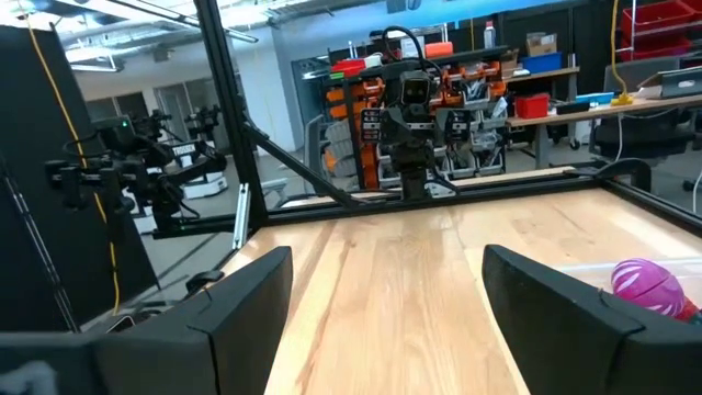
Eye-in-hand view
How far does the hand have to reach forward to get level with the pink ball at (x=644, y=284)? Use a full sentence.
The axial distance from the jaws to the pink ball at (x=644, y=284) is 16.6 cm.
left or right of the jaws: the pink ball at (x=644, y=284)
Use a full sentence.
With respect to the fingers, the pink ball at (x=644, y=284) is located on the right.
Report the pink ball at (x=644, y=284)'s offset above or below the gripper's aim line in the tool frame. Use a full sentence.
Measured in the wrist cam image, the pink ball at (x=644, y=284)'s vertical distance from the end effector's aim line is 12.2 cm down.
